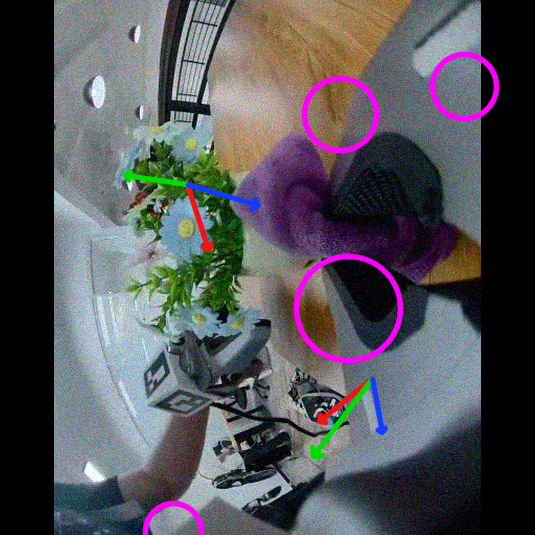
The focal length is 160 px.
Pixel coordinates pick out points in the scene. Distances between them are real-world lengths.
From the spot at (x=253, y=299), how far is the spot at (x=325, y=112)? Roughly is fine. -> around 315 mm
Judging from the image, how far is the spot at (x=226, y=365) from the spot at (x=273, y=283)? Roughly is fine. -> around 133 mm
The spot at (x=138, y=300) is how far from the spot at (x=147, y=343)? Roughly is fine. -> around 697 mm
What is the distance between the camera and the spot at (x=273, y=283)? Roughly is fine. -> around 251 mm
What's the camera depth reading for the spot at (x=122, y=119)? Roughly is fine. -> around 2410 mm
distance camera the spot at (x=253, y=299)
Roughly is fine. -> around 323 mm
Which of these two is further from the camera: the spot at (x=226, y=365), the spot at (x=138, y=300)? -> the spot at (x=138, y=300)
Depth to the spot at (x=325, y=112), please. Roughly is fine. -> around 107 mm
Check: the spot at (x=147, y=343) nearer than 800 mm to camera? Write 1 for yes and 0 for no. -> 0
